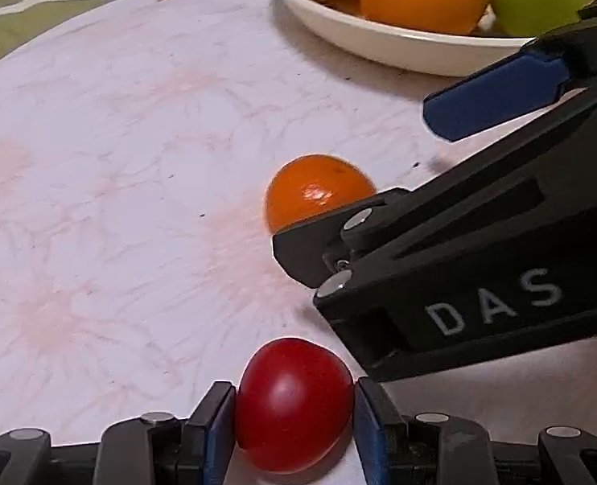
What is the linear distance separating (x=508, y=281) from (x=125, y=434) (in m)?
0.07

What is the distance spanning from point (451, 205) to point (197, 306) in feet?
0.37

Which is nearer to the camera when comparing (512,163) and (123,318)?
(512,163)

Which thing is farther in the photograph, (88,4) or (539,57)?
(88,4)

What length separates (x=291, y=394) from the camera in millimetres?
137

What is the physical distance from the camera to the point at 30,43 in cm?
64.2

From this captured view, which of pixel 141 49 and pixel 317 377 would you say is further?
pixel 141 49

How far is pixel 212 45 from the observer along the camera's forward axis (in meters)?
0.29

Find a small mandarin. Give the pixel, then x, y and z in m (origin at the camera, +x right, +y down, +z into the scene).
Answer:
[317, 191], at (0.006, -0.015, 0.181)

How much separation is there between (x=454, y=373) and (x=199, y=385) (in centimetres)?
7.7

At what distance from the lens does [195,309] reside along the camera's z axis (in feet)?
0.64

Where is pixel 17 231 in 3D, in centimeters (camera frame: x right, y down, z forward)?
(-11.2, -0.5, 22.3)

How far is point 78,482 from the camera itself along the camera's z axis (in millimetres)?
97

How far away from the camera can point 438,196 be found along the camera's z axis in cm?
10.3

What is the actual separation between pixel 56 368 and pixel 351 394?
9.9cm

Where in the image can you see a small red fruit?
(294, 416)

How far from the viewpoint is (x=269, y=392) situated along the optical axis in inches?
5.46

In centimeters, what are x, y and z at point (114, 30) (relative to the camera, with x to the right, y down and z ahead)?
(-10.2, -11.8, 31.0)

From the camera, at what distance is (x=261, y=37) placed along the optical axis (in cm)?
29.1
